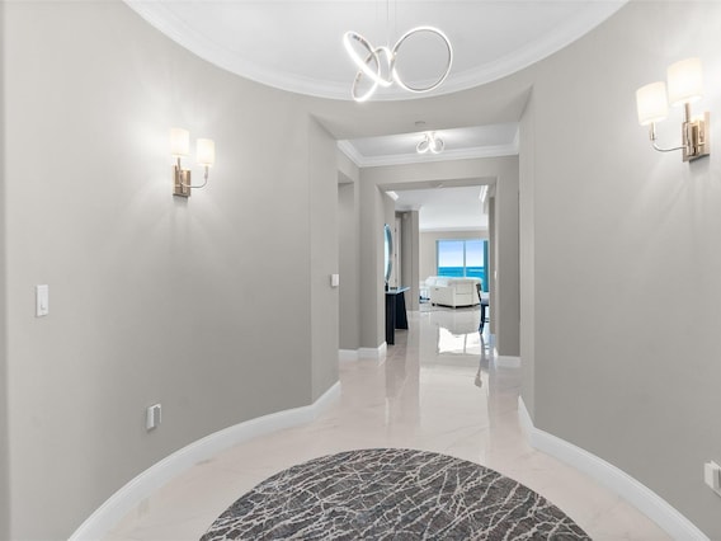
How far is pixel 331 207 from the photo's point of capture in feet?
12.8

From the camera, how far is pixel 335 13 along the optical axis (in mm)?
2431

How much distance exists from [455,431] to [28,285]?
2838 mm

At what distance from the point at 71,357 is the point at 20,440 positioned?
37cm

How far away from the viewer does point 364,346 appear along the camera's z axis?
18.5 ft

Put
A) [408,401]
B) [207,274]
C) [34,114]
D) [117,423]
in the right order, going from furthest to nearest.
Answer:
[408,401]
[207,274]
[117,423]
[34,114]

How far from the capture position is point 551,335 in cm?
272

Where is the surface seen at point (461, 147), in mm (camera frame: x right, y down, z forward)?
(1309, -1578, 5132)

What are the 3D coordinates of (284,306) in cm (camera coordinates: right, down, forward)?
(-61, 29, 328)

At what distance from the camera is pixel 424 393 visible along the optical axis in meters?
4.12

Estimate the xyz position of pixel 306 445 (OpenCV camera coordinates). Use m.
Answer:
(-0.39, 1.28, 2.97)

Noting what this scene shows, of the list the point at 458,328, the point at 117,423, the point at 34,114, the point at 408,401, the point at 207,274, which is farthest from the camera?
the point at 458,328

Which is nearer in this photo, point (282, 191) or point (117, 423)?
point (117, 423)

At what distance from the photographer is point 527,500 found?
2200 millimetres

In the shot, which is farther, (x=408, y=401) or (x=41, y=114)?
(x=408, y=401)

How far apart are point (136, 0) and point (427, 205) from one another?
8.14 m

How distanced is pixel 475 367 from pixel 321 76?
3.82 m

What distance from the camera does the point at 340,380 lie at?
15.2 ft

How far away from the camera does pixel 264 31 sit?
2.61 m

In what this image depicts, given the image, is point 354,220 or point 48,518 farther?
point 354,220

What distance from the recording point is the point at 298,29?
8.52 feet

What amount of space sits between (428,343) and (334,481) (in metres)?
4.46

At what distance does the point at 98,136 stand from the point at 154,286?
2.73 feet
